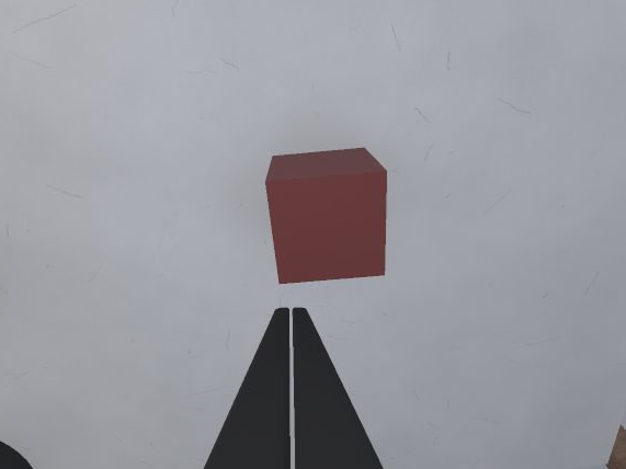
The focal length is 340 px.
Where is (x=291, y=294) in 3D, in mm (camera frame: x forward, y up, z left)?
(170, -30, 11)

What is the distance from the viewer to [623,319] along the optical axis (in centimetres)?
18.7

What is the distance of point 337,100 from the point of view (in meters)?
0.133

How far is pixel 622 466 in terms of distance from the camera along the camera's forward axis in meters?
1.195

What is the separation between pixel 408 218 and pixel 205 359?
5.17 inches

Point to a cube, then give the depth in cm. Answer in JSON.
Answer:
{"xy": [328, 215], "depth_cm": 11.2}

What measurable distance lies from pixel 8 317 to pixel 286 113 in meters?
0.174

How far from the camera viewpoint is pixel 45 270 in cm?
15.8

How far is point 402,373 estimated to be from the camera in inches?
7.74

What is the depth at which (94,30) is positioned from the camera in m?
0.119

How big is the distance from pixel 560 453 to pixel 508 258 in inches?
6.60

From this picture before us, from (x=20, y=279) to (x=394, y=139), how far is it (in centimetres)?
18.5

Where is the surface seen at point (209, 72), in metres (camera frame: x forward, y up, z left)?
(0.127, 0.060, 0.039)

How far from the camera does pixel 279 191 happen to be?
10.8 cm

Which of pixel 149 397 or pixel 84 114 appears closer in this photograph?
pixel 84 114

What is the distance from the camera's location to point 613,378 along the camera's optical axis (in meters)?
0.205

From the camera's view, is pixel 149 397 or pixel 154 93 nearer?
pixel 154 93

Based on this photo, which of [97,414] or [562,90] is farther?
[97,414]
